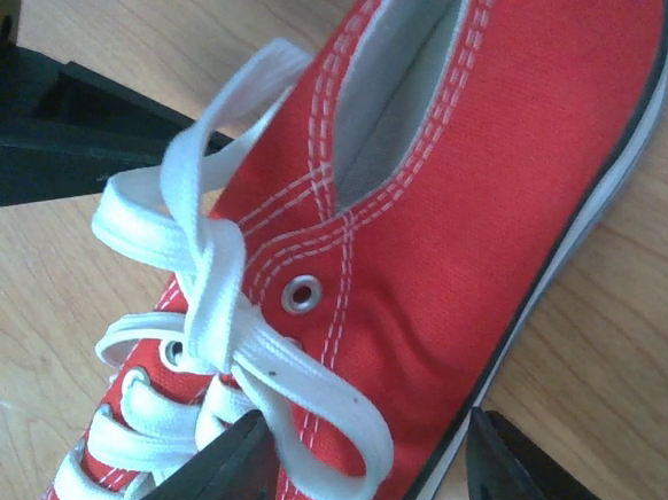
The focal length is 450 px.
Input: how much do i slide the jaws over and up or down so they're lined up on the red shoe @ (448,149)
Output: Right 16mm; up 54mm
Input: From where this photo was taken, how far away is the red shoe?
Output: Roughly 98mm
